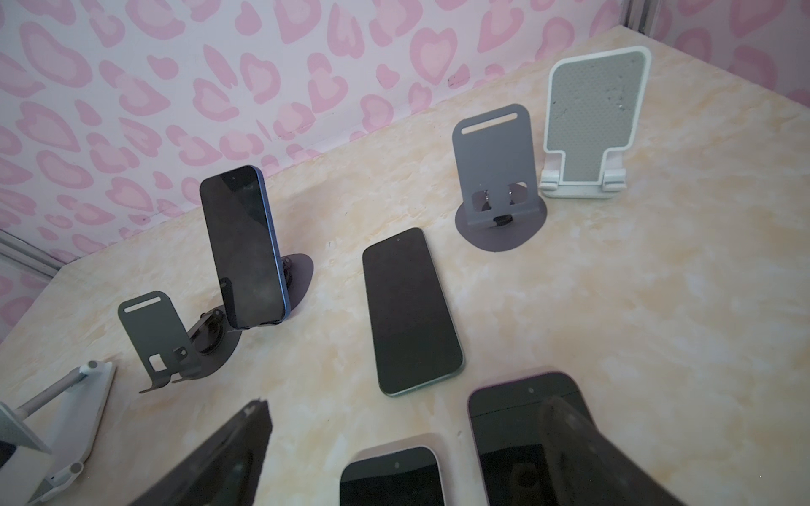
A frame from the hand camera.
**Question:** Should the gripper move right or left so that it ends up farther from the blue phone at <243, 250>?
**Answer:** right

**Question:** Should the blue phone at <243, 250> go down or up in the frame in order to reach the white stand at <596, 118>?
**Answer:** up

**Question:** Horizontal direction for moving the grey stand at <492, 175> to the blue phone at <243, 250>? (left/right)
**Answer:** left

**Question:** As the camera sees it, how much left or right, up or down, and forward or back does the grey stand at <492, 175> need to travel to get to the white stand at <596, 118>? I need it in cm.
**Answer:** right 8.5, then up 4.4, then forward 0.3

